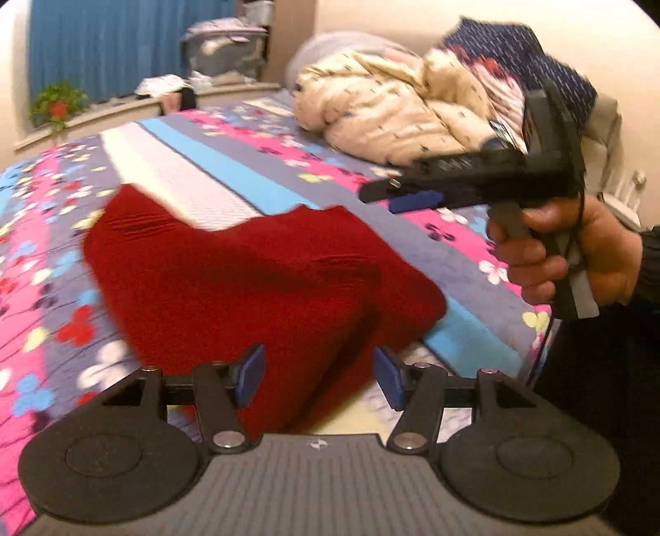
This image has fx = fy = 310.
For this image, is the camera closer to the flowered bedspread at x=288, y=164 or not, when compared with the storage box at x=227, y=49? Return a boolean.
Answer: true
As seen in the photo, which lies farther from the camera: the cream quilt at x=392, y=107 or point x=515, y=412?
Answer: the cream quilt at x=392, y=107
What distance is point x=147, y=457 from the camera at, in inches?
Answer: 2 inches
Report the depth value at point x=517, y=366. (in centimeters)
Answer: 30 centimeters
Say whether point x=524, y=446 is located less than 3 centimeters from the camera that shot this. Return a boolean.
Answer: false
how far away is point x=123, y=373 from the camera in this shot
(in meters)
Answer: 0.25 meters
